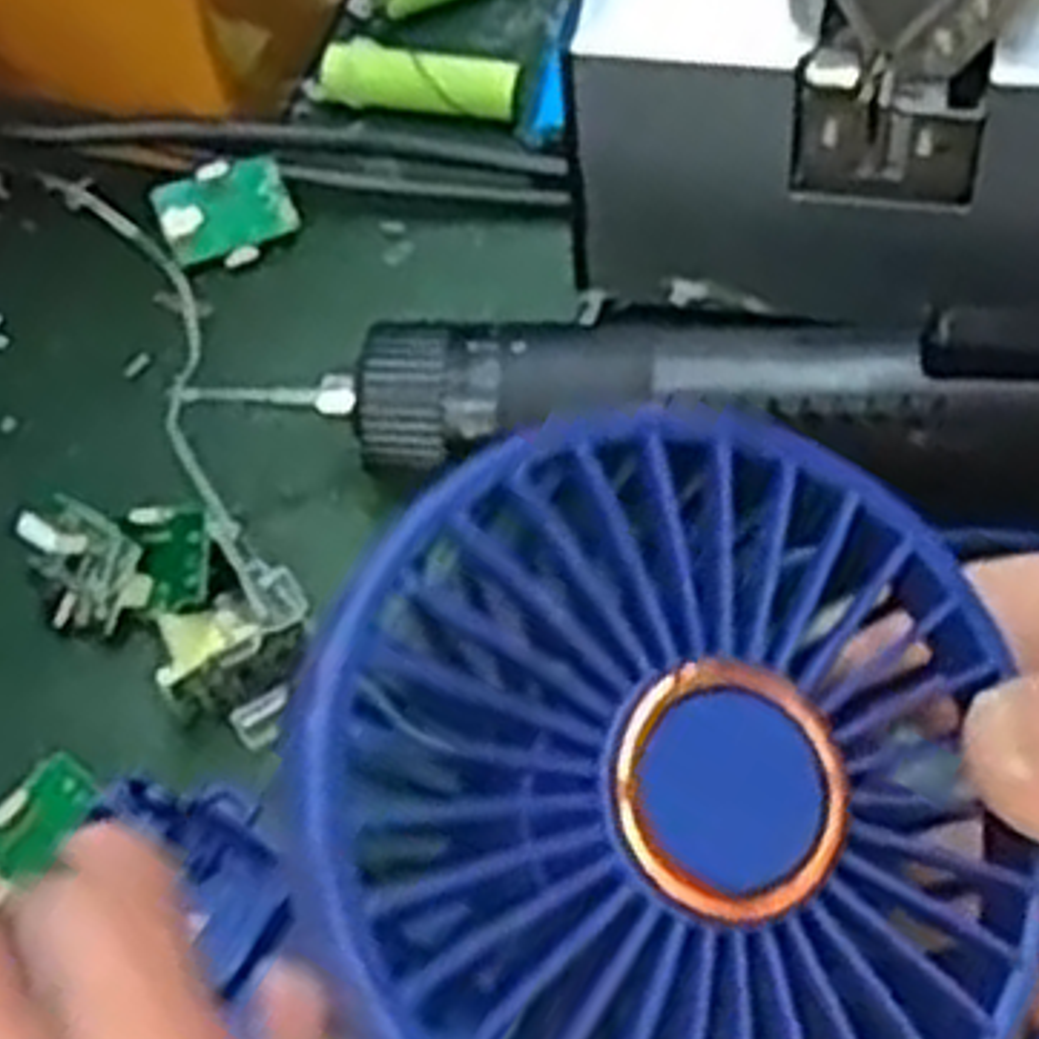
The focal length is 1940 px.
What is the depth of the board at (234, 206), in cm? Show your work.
Endpoints: (162, 245), (289, 186)
True size: about 3.4 cm
Size in the image = sqrt((289 - 162)^2 + (245 - 186)^2) = 140 px
Depth = focal length * true size / size in the image = 1940 * 3.4 / 140 = 47.1 cm
